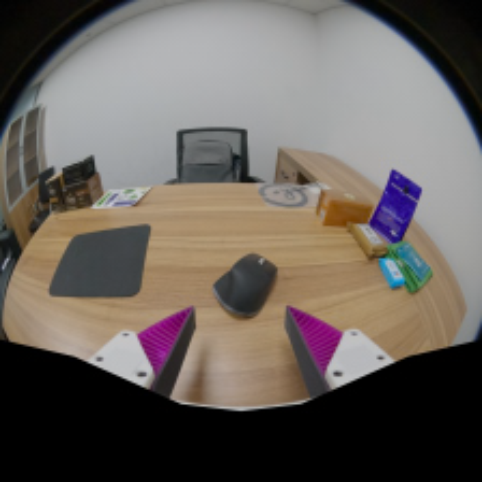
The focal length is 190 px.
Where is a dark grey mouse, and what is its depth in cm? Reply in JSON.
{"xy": [244, 289], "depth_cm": 25.2}
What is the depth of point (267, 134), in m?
1.513
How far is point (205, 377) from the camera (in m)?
0.182
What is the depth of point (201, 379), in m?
0.179
